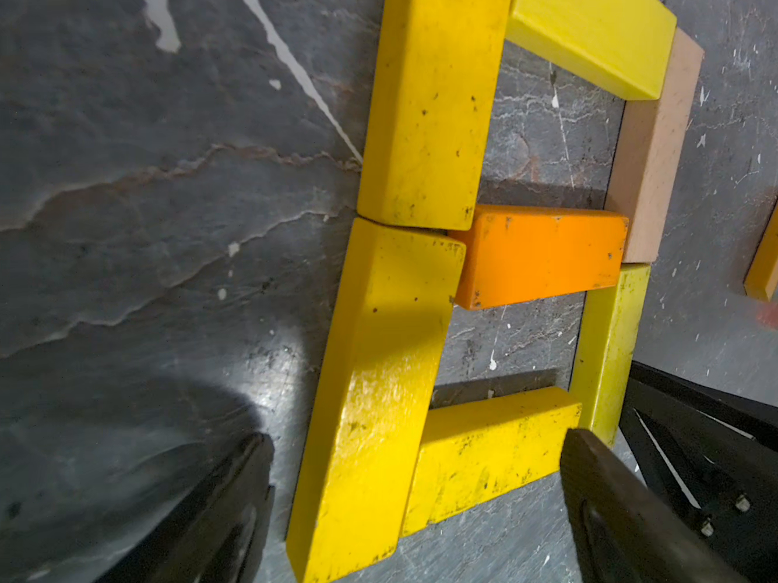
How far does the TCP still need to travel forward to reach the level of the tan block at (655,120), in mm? about 96 mm
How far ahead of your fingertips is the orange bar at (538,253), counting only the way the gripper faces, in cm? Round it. about 5 cm
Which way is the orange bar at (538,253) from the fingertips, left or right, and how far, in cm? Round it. 4 cm to the right
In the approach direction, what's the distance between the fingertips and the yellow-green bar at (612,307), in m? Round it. about 0.07 m
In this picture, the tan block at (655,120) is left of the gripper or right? right
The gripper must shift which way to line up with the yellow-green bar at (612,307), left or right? right
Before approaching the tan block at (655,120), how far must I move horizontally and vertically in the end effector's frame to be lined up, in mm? 94 mm to the right, then 58 mm up
